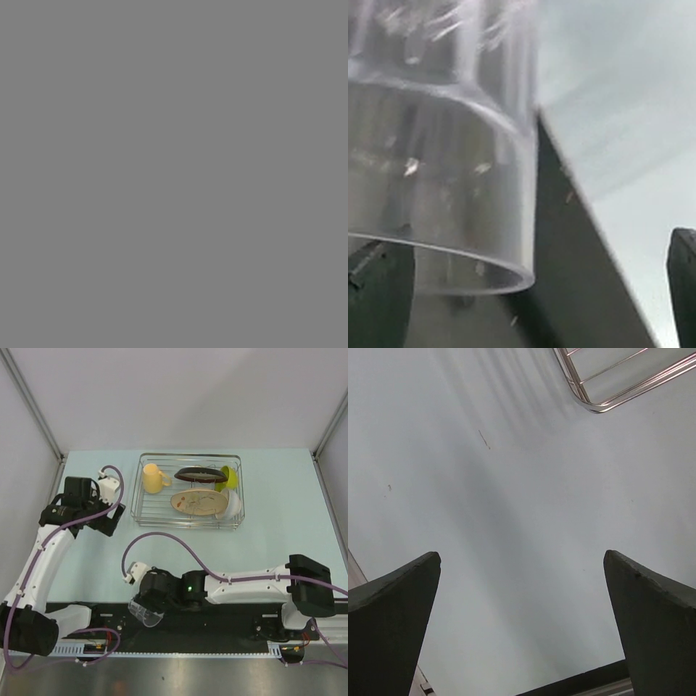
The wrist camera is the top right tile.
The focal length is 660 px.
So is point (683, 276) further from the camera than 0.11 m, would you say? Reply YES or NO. YES
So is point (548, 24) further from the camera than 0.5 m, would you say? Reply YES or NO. NO
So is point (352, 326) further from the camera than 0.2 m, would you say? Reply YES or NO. NO
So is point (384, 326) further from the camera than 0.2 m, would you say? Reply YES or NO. NO
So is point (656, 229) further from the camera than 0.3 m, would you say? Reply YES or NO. NO
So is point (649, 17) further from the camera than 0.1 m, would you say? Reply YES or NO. YES
